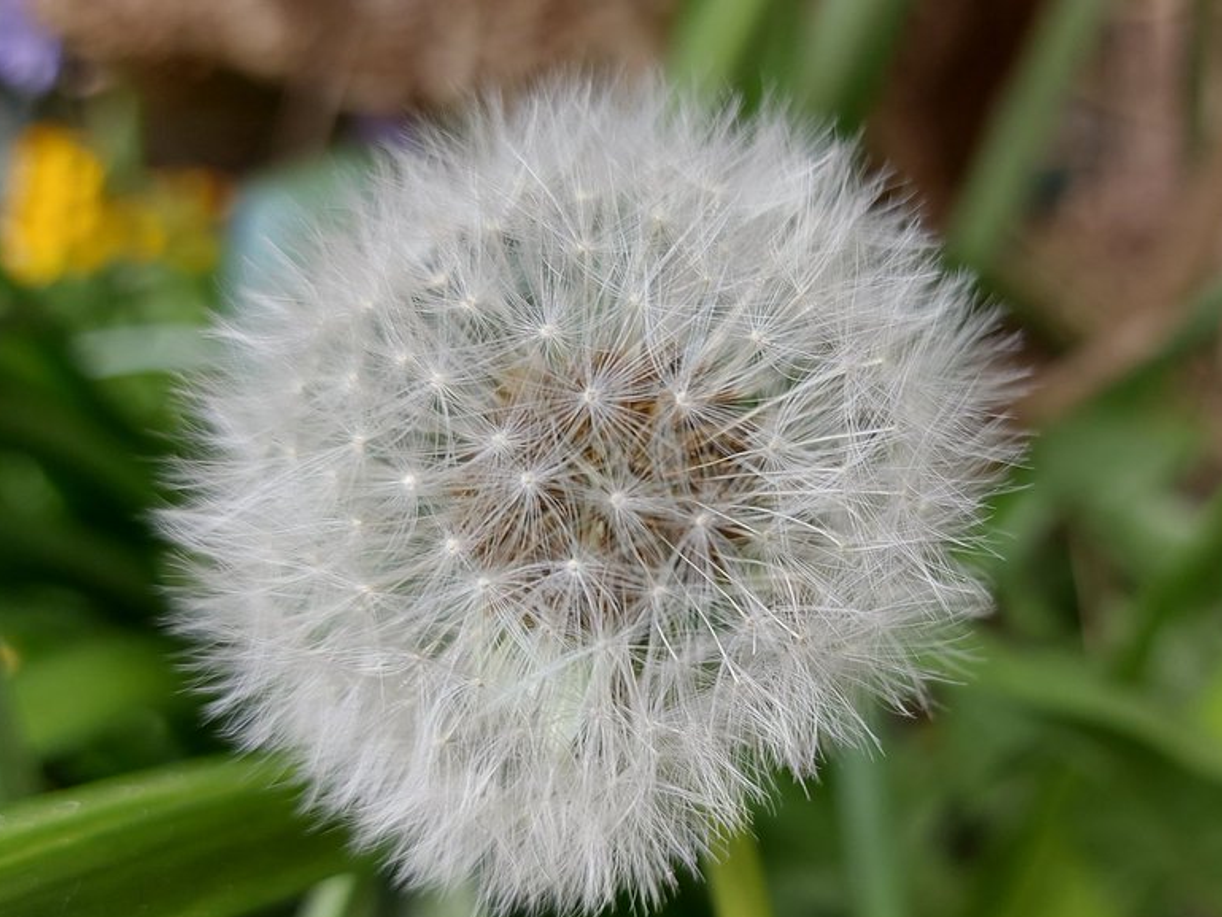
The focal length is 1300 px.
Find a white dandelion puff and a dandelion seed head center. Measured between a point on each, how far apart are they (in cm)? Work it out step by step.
White dandelion puff: at (590, 491), depth ≈ 6.9 cm
Dandelion seed head center: at (601, 474), depth ≈ 6.9 cm
Gap in the image plane ≈ 0.1 cm
Depth gap = 6.9 − 6.9 = 0.0 cm
Total distance = √(gap in the image plane² + depth gap²) = √(0.1² + 0.0²) = 0.1 cm
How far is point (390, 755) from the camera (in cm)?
6.8
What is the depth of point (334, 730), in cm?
6.8
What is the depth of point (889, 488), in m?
0.068
